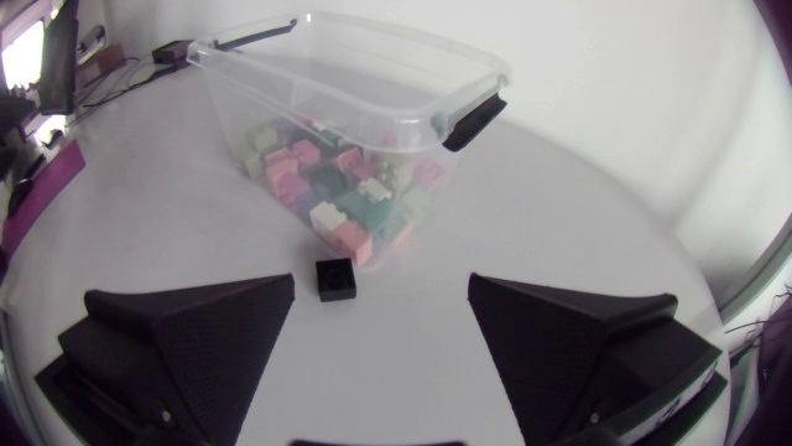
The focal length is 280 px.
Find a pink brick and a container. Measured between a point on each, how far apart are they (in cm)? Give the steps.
Pink brick: at (350, 239), depth ≈ 24.8 cm
Container: at (366, 122), depth ≈ 12.0 cm
Difference in the image plane ≈ 6.9 cm
Depth difference = 24.8 - 12.0 = 12.8 cm
Straight-line distance = √(difference in the image plane² + depth difference²) = √(6.9² + 12.8²) = 14.5 cm
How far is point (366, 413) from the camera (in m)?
0.176
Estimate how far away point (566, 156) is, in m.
0.471
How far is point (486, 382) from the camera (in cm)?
19.8
